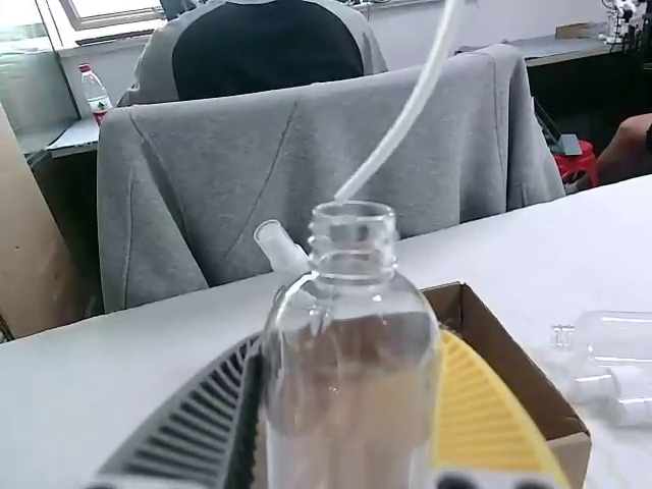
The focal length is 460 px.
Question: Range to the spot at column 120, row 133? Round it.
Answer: around 45 cm

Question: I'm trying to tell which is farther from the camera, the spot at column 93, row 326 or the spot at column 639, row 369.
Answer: the spot at column 93, row 326

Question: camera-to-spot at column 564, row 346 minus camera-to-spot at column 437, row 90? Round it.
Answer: around -14 cm

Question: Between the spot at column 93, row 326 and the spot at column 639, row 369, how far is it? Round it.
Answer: around 48 cm

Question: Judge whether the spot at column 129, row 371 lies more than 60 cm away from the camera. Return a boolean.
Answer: false

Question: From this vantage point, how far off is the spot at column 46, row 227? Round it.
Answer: around 128 cm

